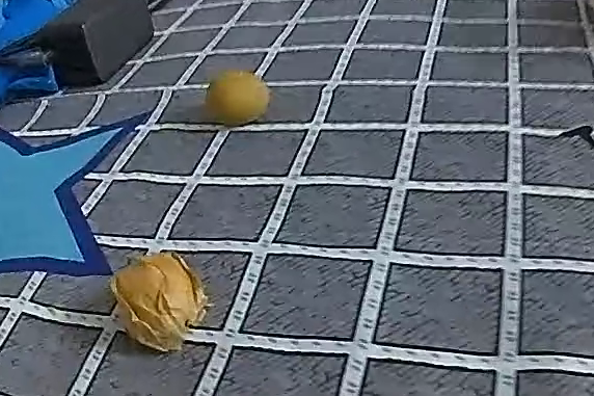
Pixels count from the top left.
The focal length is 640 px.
In a depth visualization where nearer surfaces are drawn brighter, which would appear darker, the husked fruit seen at (x=157, y=300) or the yellow lime-like fruit seen at (x=236, y=96)?
A: the yellow lime-like fruit
B: the husked fruit
A
Laying a cloth over one half of the frame, right or left, which half leaves the husked fruit seen at (x=157, y=300) uncovered?
A: right
B: left
A
